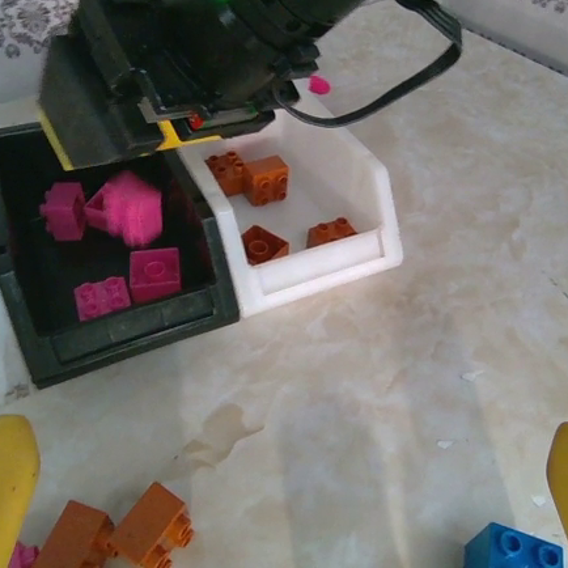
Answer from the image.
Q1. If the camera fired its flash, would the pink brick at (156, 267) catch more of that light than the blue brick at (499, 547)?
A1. no

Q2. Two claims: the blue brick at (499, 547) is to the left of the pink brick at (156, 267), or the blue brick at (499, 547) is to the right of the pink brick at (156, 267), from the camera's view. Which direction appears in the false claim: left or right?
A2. left

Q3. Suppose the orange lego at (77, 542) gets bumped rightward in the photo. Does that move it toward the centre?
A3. yes

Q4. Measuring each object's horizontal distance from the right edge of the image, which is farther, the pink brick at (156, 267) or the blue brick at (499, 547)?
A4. the pink brick

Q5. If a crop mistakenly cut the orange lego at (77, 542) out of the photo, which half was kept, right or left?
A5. right

